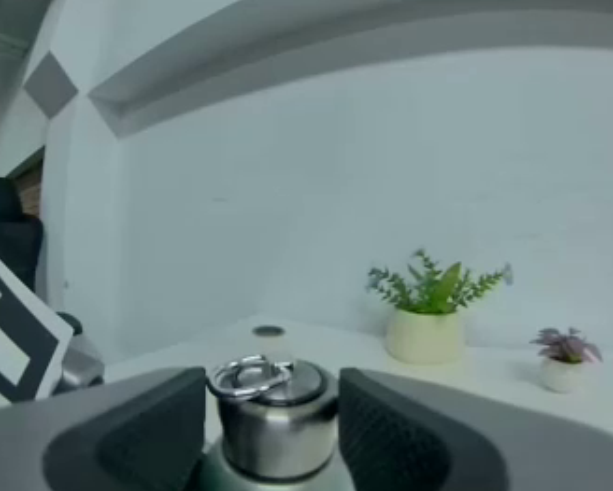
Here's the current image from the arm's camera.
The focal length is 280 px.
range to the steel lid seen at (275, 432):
102mm
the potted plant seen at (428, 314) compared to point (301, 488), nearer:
Point (301, 488)
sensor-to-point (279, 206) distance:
653mm
